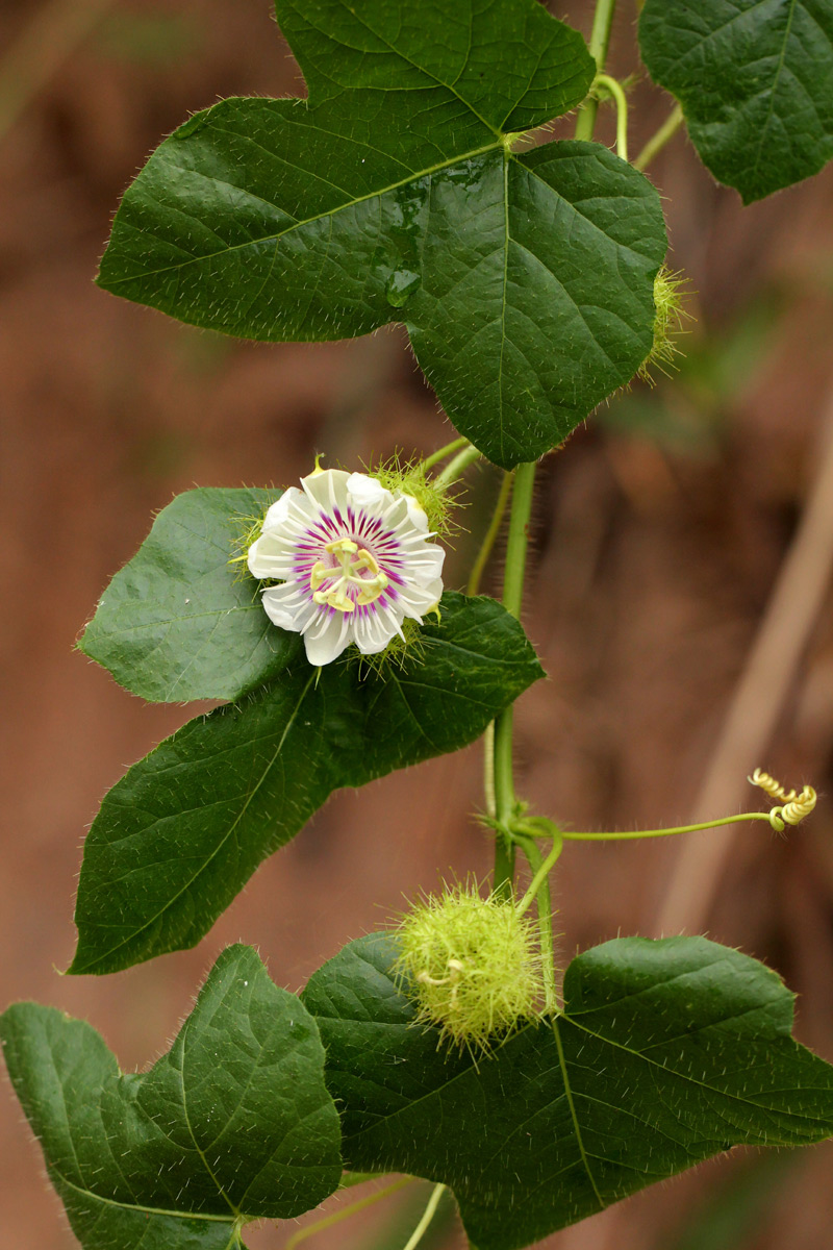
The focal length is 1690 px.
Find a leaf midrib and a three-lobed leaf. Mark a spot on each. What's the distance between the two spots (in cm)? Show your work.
Leaf midrib: at (310, 220), depth ~ 32.7 cm
Three-lobed leaf: at (280, 776), depth ~ 35.1 cm
Difference across the image ~ 11.0 cm
Depth difference = 35.1 - 32.7 = 2.4 cm
Distance = sqrt(difference across the image**2 + depth difference**2) = sqrt(11.0**2 + 2.4**2) = 11.3 cm
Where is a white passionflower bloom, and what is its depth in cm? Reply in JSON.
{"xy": [346, 564], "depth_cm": 33.4}
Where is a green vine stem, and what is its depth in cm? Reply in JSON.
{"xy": [503, 720], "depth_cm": 36.1}
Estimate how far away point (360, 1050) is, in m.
0.331
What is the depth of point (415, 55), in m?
0.313
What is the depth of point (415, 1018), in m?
0.330
